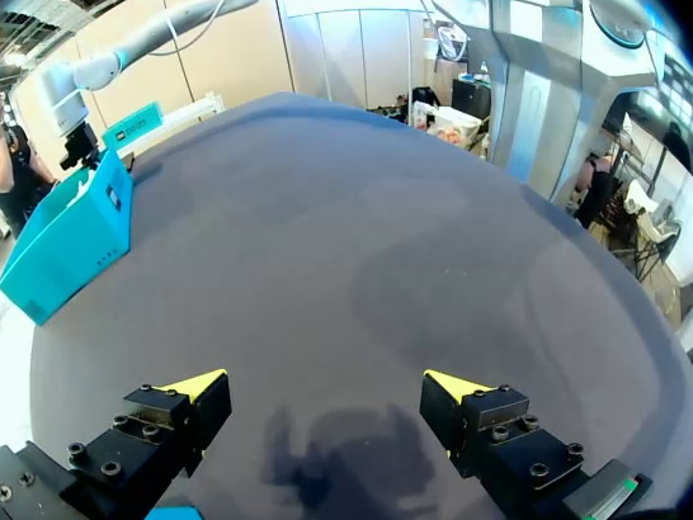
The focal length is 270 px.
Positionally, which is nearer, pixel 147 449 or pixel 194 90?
pixel 147 449

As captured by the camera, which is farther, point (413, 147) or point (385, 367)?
point (413, 147)

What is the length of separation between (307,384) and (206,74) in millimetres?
2270

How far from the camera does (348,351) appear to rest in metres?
0.236

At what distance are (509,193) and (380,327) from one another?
331 mm

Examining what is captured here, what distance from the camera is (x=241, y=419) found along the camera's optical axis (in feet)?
0.635

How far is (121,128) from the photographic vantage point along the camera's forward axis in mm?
1034

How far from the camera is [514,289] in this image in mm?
265

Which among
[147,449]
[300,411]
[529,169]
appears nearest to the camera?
[147,449]

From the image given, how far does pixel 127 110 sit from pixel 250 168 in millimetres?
2019

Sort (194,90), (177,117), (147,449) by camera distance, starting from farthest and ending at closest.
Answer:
1. (194,90)
2. (177,117)
3. (147,449)

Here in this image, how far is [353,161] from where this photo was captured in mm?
459

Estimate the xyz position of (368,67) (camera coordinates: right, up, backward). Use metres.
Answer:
(0.252, 1.878, -2.129)

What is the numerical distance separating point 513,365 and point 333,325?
7.33 inches

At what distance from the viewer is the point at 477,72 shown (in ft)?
6.769

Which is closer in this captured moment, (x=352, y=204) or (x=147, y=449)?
(x=147, y=449)

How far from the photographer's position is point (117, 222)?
339 millimetres

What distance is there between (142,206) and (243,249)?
13.54 inches

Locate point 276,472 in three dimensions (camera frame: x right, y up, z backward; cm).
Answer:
(-5.4, -17.3, -16.3)

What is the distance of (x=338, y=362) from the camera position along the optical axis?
0.753ft

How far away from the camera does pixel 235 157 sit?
1.725 ft

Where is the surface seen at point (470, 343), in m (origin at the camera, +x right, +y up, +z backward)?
(0.121, -0.078, -0.231)

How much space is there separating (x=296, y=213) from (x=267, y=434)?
11.14 inches
